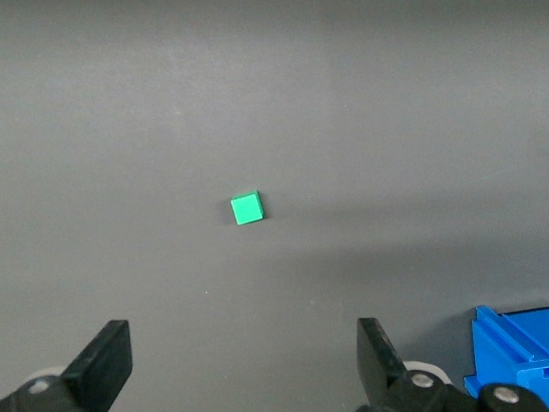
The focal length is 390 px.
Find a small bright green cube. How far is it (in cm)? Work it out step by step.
Location: (247, 208)
Edges: (243, 194), (250, 222)
Size in the image = √((250 - 243)² + (222 - 194)²) = 29 px
Real size ≈ 4.0 cm
Distance from the camera = focal length × real size / size in the image = 390 × 4.0 / 29 = 53.8 cm
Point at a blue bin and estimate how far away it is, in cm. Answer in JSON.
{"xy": [532, 349], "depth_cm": 46.4}
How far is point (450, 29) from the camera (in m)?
0.512
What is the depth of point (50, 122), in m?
0.544
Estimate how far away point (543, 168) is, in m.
0.541
